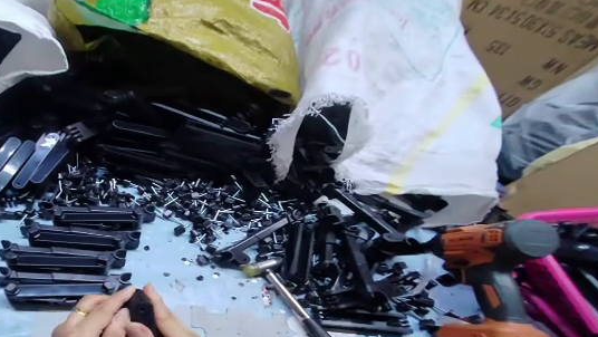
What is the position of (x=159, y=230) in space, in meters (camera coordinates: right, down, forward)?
(-0.196, 0.113, 0.518)

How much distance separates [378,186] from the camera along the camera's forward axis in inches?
29.70

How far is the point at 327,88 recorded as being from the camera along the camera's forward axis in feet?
1.933

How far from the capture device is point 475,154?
0.839 metres

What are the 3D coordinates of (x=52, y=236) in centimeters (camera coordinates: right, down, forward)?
(-32.1, 10.5, 40.6)

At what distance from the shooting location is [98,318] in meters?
0.227

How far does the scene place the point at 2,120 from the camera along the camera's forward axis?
51.7 cm

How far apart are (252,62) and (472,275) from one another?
512 mm

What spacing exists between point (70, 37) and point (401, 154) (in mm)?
600

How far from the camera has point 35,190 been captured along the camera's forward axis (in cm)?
46.7

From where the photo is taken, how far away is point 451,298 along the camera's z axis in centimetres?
65.3

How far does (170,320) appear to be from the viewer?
0.266 m

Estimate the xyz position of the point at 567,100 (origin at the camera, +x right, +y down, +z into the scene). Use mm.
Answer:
(487, -145, 1101)

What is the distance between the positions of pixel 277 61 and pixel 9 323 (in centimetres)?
68.8

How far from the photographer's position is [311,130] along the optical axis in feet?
2.751
